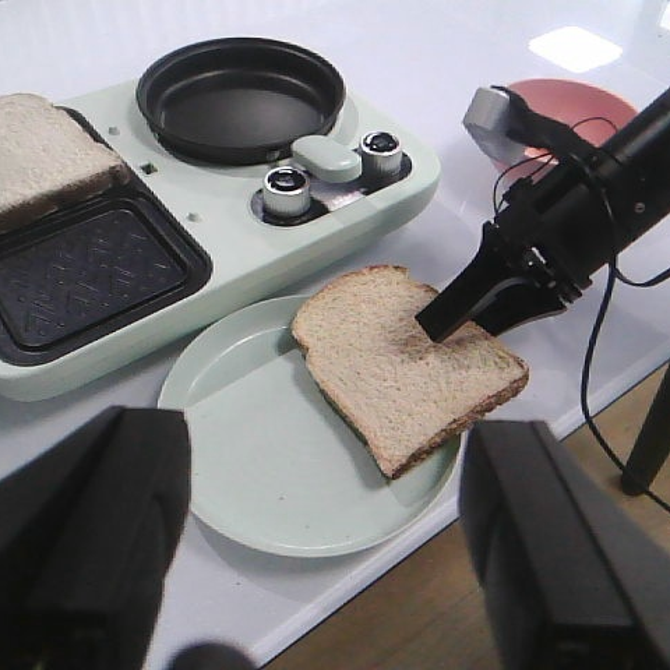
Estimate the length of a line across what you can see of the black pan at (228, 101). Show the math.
True size: about 16.2 cm
Edge pixels: (137, 101), (342, 101)
Size in pixels = 342 - 137 = 205 px
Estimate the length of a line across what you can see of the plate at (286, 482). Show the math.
True size: about 17.2 cm
Edge pixels: (187, 346), (390, 536)
Size in pixels = sqrt((390 - 187)^2 + (536 - 346)^2) = 278 px
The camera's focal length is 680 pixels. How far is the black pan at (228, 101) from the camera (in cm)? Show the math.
Distance = focal length * true size / size in pixels = 680 * 16.2 / 205 = 53.7 cm
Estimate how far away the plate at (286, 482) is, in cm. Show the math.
Distance = focal length * true size / size in pixels = 680 * 17.2 / 278 = 42.1 cm
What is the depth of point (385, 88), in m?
0.712
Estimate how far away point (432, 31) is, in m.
0.801
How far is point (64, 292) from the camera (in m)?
0.429
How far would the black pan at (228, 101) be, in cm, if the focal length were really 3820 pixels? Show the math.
Distance = focal length * true size / size in pixels = 3820 * 16.2 / 205 = 301.9 cm
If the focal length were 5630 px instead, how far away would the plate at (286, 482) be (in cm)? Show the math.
Distance = focal length * true size / size in pixels = 5630 * 17.2 / 278 = 348.3 cm
